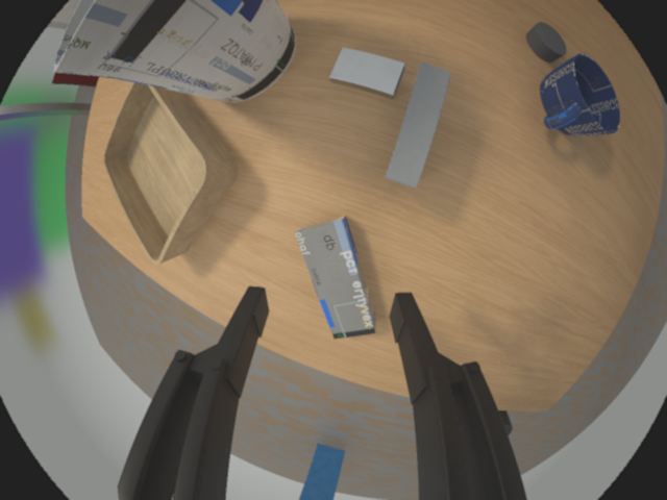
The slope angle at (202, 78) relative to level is 87°.
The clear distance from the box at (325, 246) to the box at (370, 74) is 109 mm.
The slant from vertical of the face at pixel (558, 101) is 3°.
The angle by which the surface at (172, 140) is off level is 0°.
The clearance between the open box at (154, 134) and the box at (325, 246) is 86 mm.
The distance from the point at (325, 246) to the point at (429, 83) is 143 mm.
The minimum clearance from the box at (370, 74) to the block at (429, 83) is 12 mm.
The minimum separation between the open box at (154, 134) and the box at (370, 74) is 118 mm.
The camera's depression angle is 69°.
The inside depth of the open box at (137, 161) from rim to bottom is 42 mm.
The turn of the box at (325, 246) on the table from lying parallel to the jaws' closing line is 70°.
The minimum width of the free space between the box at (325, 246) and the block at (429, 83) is 46 mm.
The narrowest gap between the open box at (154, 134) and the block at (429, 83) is 140 mm.
